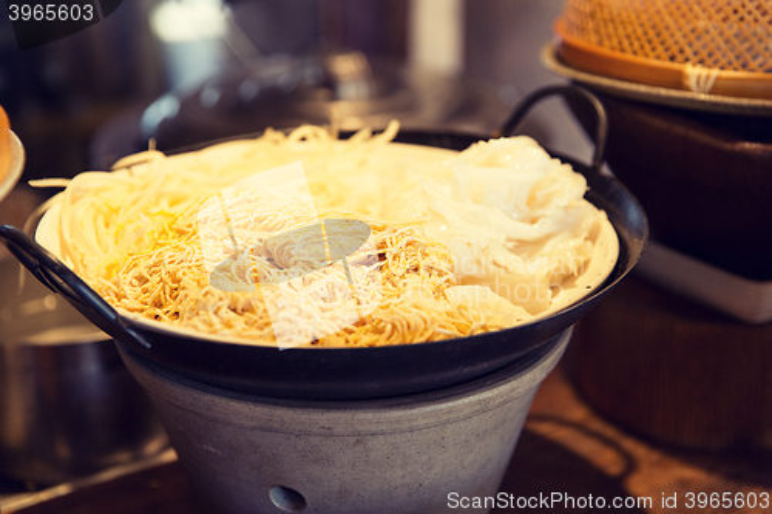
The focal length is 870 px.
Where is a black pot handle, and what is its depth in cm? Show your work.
Position in the image: (562, 93)
Edges: (516, 105), (607, 127)
Size in pixels = √((607 - 516)² + (127 - 105)²) = 94 px
True size ≈ 6.0 cm
Depth = focal length × true size / size in pixels = 870 × 6.0 / 94 = 55.5 cm
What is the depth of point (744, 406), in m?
0.55
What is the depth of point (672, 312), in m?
0.56
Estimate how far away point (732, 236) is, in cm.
52.6
